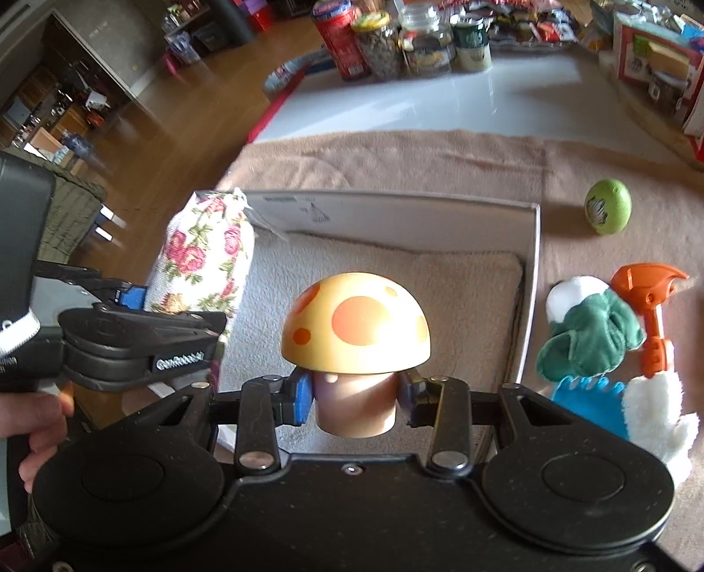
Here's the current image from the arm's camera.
<question>is the spot at x=489, y=160 further away than 60 centimetres from cam</question>
<answer>no</answer>
<question>Who's closer to the camera, the spot at x=294, y=448 or the spot at x=525, y=411? Use a full sentence.</question>
<answer>Of the spot at x=294, y=448 and the spot at x=525, y=411, the shallower in depth is the spot at x=525, y=411.</answer>
<question>Tell me the distance from the viewpoint to the spot at x=401, y=199. A rough figure will do. Use a full sentence.</question>
<answer>In this image, the depth of the spot at x=401, y=199 is roughly 24 centimetres.</answer>
<question>Could you check if the spot at x=352, y=267 is closer to the camera than 20 centimetres?</question>
<answer>no</answer>
<question>What distance separates the spot at x=432, y=78 from the spot at x=294, y=448? A rough figure will do. Use a full sentence.</question>
<answer>The direct distance between the spot at x=432, y=78 and the spot at x=294, y=448 works out to 54 centimetres.</answer>
<question>Which is farther out, the spot at x=291, y=418 or the spot at x=432, y=78? Use a full sentence.</question>
<answer>Comparing the spot at x=291, y=418 with the spot at x=432, y=78, the object at greater depth is the spot at x=432, y=78.</answer>
<question>I'd like to know the distance between the spot at x=352, y=267 and the spot at x=525, y=411. A rough figure will do. Use a full sentence.</question>
<answer>The direct distance between the spot at x=352, y=267 and the spot at x=525, y=411 works out to 25 centimetres.</answer>
